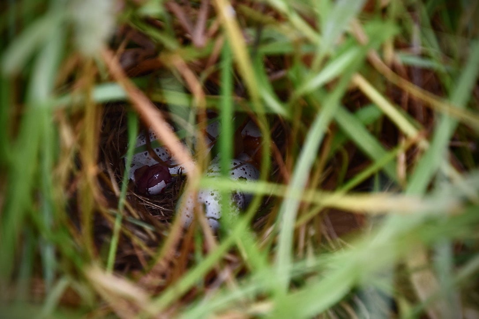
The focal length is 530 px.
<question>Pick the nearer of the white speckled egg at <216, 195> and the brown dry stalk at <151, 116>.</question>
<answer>That's the brown dry stalk.</answer>
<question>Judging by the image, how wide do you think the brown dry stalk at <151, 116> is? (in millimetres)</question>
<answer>It's about 4 mm across.</answer>
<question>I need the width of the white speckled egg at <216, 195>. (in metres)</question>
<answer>That'd be about 0.018 m.</answer>
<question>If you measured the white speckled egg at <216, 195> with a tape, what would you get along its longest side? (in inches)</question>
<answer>around 1.2 in</answer>
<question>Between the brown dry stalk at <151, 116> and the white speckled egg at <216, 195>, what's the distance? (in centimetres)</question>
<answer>Roughly 6.3 cm in a straight line.</answer>
